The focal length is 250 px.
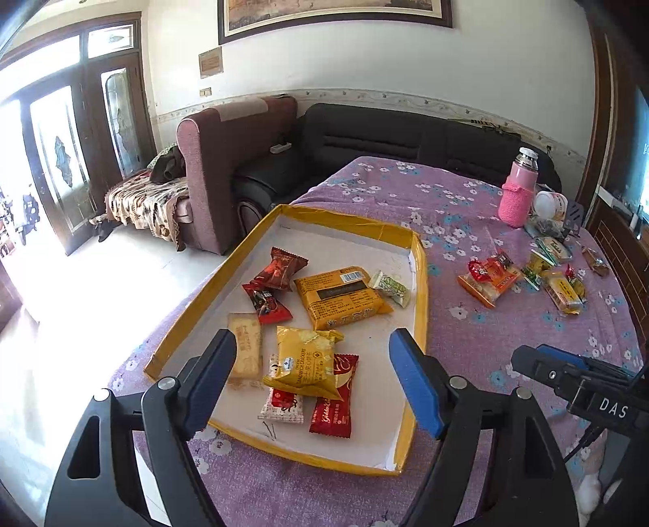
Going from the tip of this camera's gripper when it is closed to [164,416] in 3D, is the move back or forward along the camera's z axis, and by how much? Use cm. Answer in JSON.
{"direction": "back", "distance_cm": 7.5}

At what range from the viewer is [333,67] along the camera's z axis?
1.401 metres

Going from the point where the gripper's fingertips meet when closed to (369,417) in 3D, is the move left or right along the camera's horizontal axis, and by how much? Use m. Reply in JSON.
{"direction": "right", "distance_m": 0.052}

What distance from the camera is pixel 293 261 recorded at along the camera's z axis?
30.7 cm

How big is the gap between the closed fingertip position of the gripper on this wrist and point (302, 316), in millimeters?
150

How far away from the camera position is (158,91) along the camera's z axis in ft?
6.701

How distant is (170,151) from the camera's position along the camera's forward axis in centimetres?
187.9

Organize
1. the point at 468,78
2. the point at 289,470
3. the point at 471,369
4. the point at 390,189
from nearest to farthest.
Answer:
the point at 289,470 < the point at 471,369 < the point at 390,189 < the point at 468,78

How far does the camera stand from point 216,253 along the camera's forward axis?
5.266 ft

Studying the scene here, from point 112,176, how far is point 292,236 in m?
3.016

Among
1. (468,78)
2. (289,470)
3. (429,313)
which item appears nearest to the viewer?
(289,470)

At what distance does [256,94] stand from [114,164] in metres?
1.859

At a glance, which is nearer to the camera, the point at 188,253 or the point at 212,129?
the point at 212,129

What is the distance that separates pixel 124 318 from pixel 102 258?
96.1 centimetres

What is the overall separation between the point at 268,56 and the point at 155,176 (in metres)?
1.384

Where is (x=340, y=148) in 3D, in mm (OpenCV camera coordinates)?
(187, -764, 1499)

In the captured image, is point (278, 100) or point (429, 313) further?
point (278, 100)

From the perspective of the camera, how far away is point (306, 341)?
217mm

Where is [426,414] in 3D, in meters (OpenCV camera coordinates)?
(0.037, 0.048, 0.064)

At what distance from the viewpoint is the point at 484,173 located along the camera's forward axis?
3.898ft

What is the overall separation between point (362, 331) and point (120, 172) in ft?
10.556

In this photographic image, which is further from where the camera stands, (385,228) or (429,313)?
(385,228)

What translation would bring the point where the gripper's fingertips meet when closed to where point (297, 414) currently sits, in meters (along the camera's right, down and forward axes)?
(-0.012, 0.091, 0.053)

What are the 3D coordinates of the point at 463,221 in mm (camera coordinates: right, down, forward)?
(297, -88, 423)

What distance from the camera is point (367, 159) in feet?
2.369

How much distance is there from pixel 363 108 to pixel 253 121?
742mm

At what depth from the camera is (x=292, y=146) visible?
1.607 metres
